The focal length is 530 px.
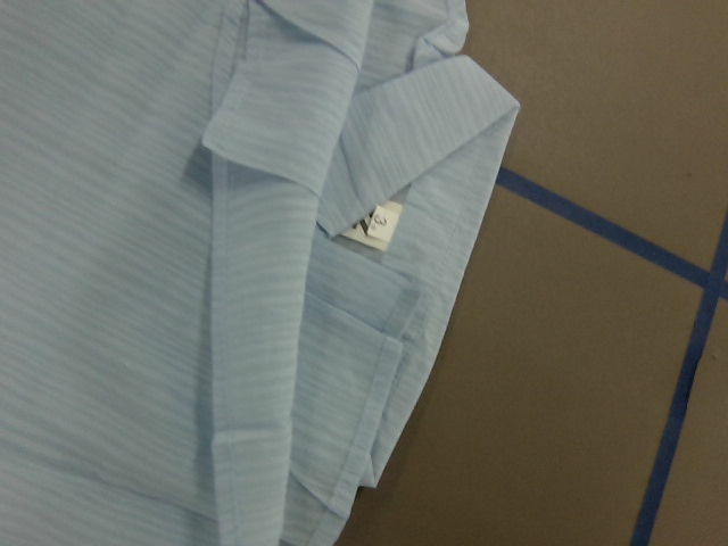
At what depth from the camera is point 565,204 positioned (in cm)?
27.5

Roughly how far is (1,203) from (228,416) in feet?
0.428

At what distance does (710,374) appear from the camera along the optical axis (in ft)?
0.915

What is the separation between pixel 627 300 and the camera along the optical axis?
0.275 metres

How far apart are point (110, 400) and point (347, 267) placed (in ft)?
0.378

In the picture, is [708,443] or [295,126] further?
[708,443]

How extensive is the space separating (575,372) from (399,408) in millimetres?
93

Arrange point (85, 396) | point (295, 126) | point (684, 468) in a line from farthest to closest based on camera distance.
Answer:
point (684, 468), point (295, 126), point (85, 396)

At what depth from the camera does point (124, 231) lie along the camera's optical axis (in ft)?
0.741

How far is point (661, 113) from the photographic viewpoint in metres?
0.294

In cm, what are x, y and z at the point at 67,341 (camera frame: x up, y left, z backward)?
(-2.9, 12.4, -21.8)

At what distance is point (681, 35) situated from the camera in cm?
30.3

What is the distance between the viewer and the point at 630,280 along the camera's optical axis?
277 millimetres

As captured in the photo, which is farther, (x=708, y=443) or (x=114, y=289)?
(x=708, y=443)

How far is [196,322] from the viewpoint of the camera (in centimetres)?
23.0

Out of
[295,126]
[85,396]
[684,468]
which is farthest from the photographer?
[684,468]

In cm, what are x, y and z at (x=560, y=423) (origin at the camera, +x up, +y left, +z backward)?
(-7.5, -9.6, -25.8)

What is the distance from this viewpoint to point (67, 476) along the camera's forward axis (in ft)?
0.688

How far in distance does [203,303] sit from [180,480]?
0.074m

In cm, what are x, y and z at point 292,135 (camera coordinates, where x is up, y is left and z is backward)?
(6.2, 3.3, -24.1)

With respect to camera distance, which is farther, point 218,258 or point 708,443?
point 708,443

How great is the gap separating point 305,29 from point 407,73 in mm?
54

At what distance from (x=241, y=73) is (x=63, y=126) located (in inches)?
3.18
